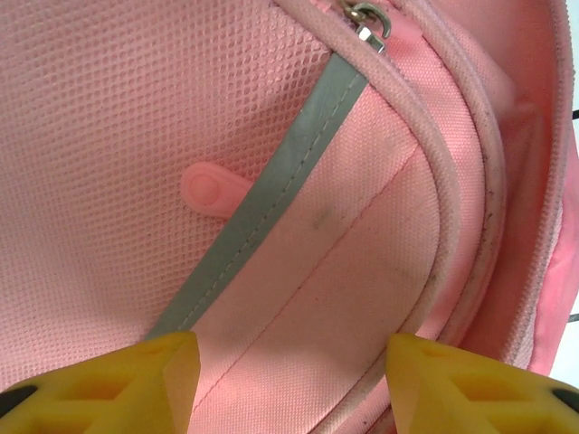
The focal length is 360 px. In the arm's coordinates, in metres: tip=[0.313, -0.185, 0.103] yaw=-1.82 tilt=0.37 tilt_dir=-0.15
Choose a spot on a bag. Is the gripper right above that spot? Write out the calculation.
Bag: pixel (399, 178)
Going straight down, the gripper lands at: (294, 324)
Error right in the picture ~ 0.029 m
Error up in the picture ~ 0.045 m
Picture right, in the arm's axes = (cos(yaw), sin(yaw)) = (cos(-1.82), sin(-1.82)) = (-0.247, -0.969)
Picture up, in the arm's axes = (-sin(yaw), cos(yaw)) = (0.969, -0.247)
Move = error right * picture right + error up * picture up = 0.029 * (-0.247, -0.969) + 0.045 * (0.969, -0.247) = (0.036, -0.039) m
Target = tip + move = (0.313, -0.185) + (0.036, -0.039) = (0.349, -0.224) m
Distance to move = sqrt(0.036**2 + (-0.039)**2) = 0.053 m
Lined up (within 0.02 m)? 0.053 >= 0.02, so no
